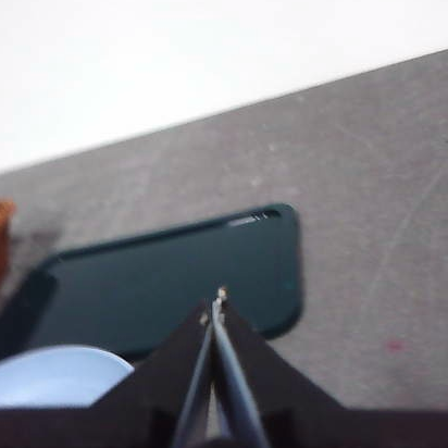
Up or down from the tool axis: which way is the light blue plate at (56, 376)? down
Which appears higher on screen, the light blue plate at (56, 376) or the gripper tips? the gripper tips
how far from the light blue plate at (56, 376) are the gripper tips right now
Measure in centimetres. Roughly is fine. 25
